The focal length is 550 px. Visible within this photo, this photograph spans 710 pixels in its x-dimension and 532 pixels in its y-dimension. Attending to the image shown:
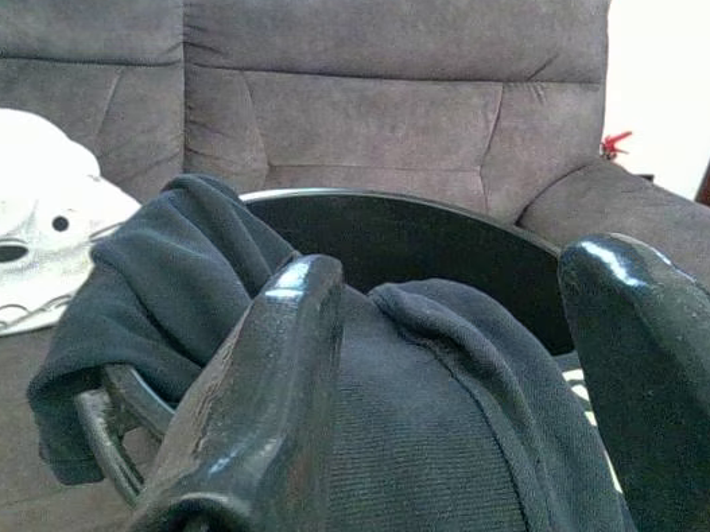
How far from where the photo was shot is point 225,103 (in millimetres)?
979

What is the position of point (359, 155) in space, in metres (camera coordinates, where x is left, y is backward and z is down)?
(-0.006, -1.024, -0.210)

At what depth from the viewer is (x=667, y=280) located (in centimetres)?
7.5

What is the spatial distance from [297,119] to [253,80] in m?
0.106

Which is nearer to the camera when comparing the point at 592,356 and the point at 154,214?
the point at 592,356

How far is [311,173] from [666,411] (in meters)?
0.966

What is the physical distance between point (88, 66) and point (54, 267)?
16.69 inches

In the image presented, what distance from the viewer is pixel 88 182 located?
69.9 cm

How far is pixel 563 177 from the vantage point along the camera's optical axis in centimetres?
114.4

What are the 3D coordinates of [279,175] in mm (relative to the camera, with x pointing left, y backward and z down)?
(140, -998, -167)

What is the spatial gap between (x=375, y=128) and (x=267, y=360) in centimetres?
100.3

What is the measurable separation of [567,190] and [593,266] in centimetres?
109.6

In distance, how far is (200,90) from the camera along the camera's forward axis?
979mm

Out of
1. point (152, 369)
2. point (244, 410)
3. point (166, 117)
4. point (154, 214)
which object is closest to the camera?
point (244, 410)

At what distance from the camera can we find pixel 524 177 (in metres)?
1.117

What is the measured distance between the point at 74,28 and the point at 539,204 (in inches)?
36.15

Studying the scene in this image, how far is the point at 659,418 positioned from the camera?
2.75 inches

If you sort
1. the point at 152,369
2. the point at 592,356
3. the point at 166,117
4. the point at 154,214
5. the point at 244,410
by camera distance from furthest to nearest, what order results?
1. the point at 166,117
2. the point at 154,214
3. the point at 152,369
4. the point at 592,356
5. the point at 244,410

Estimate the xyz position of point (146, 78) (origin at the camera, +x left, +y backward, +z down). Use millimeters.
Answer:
(367, -945, -329)

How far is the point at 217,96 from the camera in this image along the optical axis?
979mm

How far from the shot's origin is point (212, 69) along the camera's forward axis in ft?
3.227

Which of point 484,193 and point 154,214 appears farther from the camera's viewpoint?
point 484,193

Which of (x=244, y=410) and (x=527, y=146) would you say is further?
(x=527, y=146)
